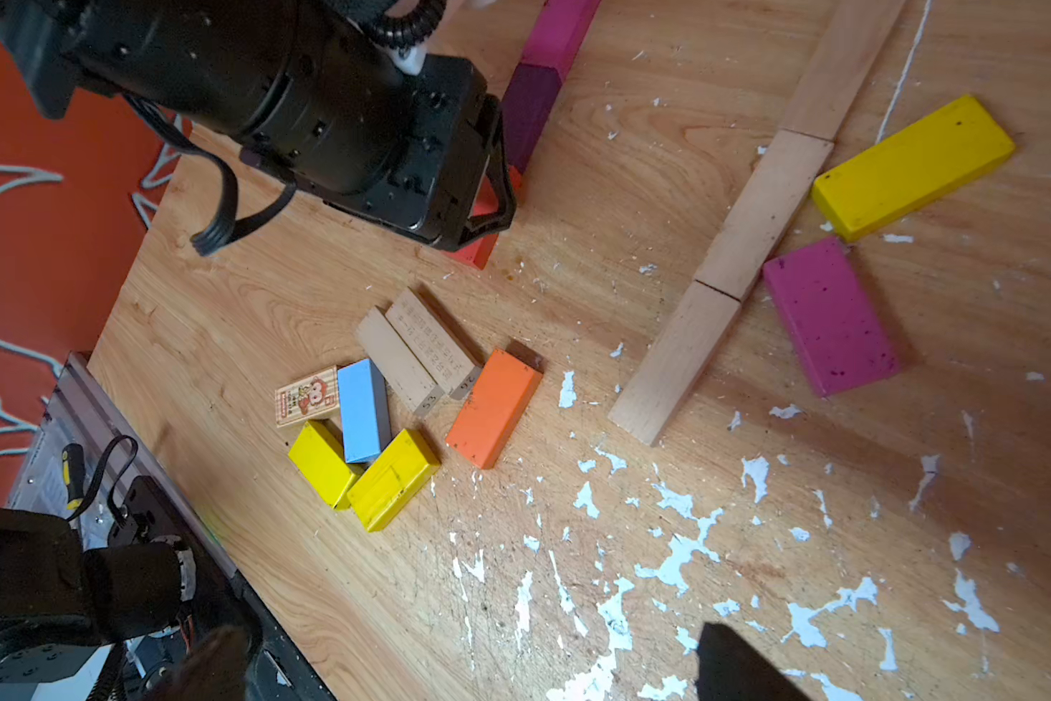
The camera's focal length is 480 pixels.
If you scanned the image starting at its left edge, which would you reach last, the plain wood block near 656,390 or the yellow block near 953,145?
the yellow block

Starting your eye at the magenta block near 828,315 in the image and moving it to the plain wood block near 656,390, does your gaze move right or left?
left

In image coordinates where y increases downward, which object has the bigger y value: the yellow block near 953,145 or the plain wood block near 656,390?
the plain wood block

